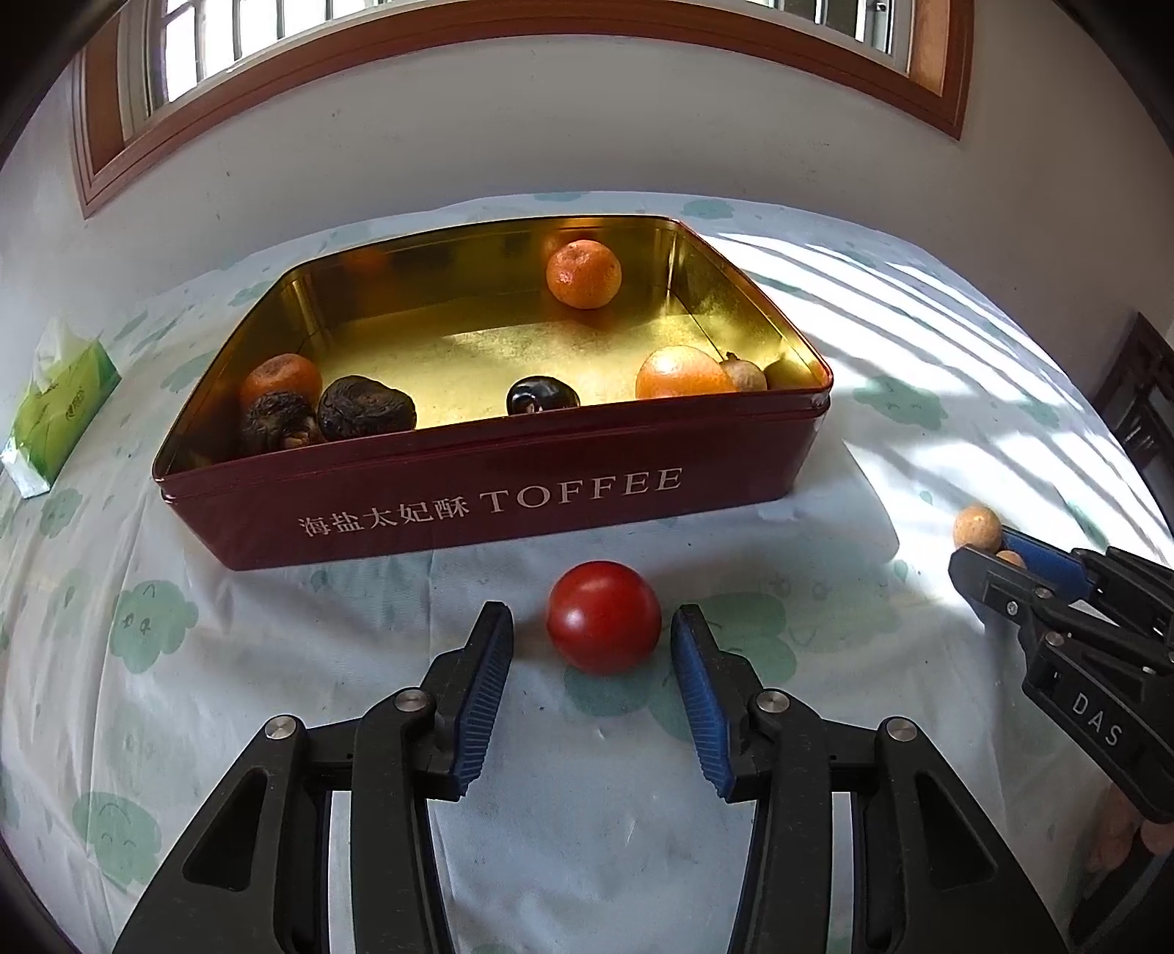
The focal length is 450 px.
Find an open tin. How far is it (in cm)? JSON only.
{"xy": [513, 505], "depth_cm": 13.3}
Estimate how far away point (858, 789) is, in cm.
6.0
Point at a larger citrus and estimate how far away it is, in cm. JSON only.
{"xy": [682, 374], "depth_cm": 15.6}
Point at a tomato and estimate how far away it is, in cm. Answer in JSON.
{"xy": [602, 616], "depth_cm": 10.3}
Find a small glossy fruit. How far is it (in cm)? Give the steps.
Location: (541, 396)
Edge pixels: (506, 397), (573, 389)
Apparent span = sqrt((573 - 506)**2 + (397 - 389)**2) = 67 px
Real span ~ 2.5 cm
Depth = focal length * real span / apparent span = 450 * 2.5 / 67 = 16.8 cm
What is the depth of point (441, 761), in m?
0.065
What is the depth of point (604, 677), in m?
0.119
